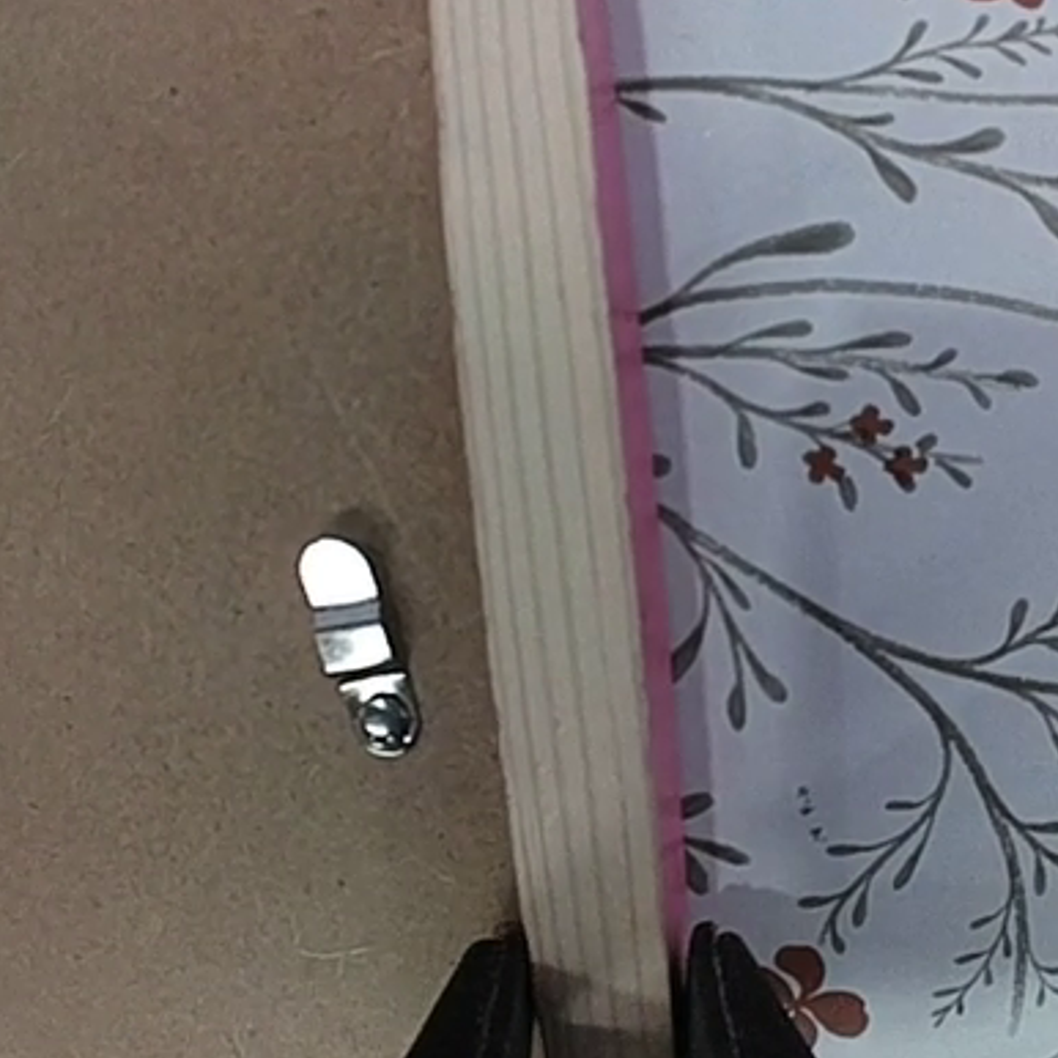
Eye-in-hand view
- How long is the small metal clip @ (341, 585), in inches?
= 0.9
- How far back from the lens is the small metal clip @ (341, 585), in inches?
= 3.6
